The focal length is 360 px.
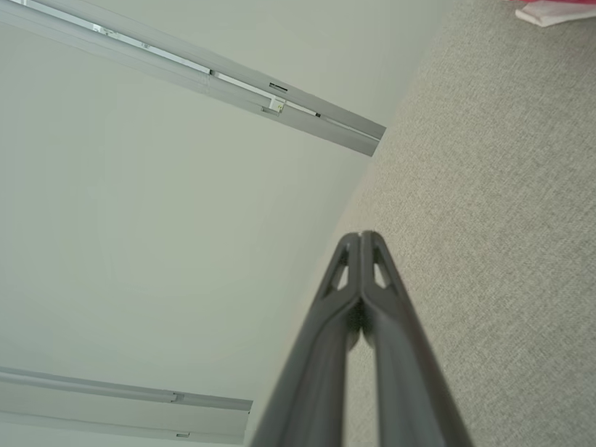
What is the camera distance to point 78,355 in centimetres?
103.6

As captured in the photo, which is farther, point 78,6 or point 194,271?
point 194,271

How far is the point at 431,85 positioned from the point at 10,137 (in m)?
0.768

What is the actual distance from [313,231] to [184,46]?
444mm

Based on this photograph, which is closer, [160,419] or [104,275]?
[104,275]

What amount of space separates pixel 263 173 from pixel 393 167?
0.450 metres

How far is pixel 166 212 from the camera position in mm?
805

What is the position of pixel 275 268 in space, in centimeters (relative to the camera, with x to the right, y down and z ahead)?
(-5.2, 11.0, 88.8)

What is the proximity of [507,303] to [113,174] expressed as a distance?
0.764m

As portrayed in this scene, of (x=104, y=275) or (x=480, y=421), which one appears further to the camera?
(x=104, y=275)

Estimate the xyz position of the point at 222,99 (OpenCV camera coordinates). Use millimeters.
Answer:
(-136, -228, 678)

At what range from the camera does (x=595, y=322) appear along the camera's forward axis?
129 millimetres

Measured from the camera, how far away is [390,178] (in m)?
0.339

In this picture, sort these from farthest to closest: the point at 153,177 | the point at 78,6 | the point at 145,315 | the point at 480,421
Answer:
the point at 145,315, the point at 153,177, the point at 78,6, the point at 480,421

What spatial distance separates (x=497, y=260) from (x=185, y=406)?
45.83 inches

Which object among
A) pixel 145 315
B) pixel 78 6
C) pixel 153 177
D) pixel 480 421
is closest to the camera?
pixel 480 421

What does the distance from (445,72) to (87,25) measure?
23.59 inches

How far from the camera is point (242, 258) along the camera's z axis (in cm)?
87.4

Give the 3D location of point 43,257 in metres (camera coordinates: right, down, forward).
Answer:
(-0.561, 0.076, 0.867)

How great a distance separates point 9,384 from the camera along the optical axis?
1.060 metres

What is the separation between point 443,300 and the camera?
0.703ft

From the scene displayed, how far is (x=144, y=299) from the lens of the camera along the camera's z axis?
93.3 centimetres

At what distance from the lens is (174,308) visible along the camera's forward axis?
95.3 centimetres
